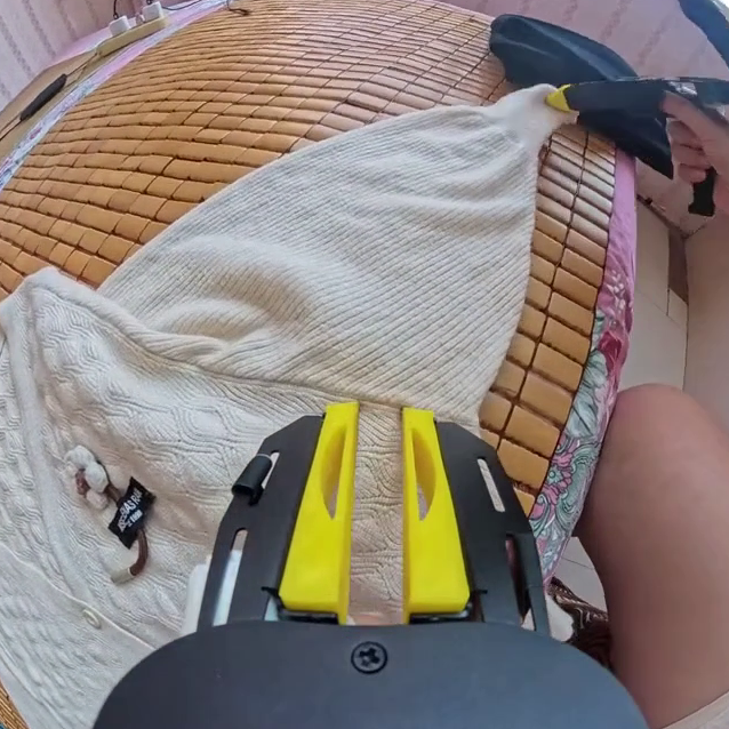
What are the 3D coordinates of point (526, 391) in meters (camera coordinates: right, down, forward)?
(0.122, 0.018, 0.225)

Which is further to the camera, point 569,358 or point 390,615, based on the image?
point 569,358

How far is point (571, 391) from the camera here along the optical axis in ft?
0.742

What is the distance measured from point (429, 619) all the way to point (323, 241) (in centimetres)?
24.3

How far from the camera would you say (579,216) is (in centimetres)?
27.3

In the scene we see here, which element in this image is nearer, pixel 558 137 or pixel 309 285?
pixel 309 285

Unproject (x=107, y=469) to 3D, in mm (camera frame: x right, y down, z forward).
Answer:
(-195, 72, 190)

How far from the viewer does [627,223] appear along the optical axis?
28.6cm

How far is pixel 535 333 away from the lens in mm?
237

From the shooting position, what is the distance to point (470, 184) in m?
0.259

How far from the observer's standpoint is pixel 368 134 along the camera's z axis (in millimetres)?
274

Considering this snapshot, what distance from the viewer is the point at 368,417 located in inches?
8.02

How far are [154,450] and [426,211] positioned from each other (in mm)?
265

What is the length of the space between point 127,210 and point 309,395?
0.298m

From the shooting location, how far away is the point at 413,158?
0.881 ft

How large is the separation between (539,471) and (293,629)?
0.716 feet

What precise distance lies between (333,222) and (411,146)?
0.123 m

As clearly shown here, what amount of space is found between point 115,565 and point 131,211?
333 mm

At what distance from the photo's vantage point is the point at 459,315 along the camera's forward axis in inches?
8.94

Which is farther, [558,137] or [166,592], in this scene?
[558,137]

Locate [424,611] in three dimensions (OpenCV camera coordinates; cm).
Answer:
(1.2, 5.2, 5.5)
